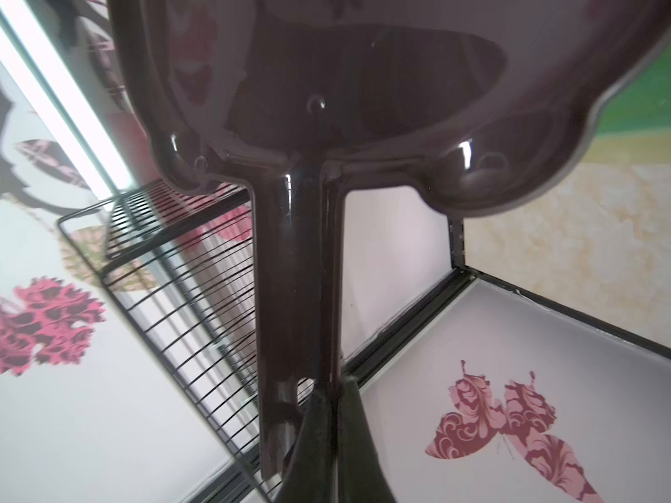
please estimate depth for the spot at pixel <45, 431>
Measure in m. Around 0.266 meters.
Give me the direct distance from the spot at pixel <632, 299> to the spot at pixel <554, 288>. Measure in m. Around 0.080 meters.
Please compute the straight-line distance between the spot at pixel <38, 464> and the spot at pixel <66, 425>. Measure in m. Around 0.039 meters.
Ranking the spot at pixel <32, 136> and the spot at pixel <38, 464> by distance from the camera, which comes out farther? The spot at pixel <38, 464>.
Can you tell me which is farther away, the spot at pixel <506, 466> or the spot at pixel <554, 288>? The spot at pixel <554, 288>.
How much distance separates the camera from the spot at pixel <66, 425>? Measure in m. Around 0.274 meters.
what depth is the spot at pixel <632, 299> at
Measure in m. Around 0.341 meters.
